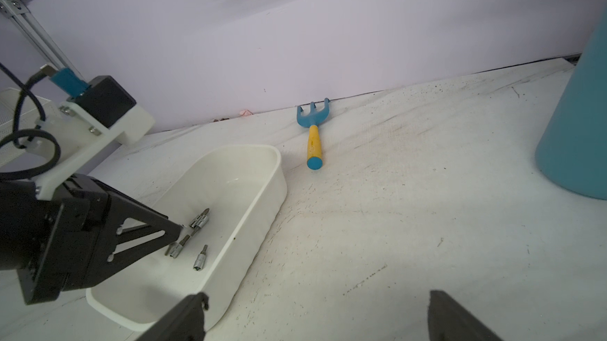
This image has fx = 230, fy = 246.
How far are the gripper fingertips from the yellow handle, in centimeters? Approx. 33.6 cm.
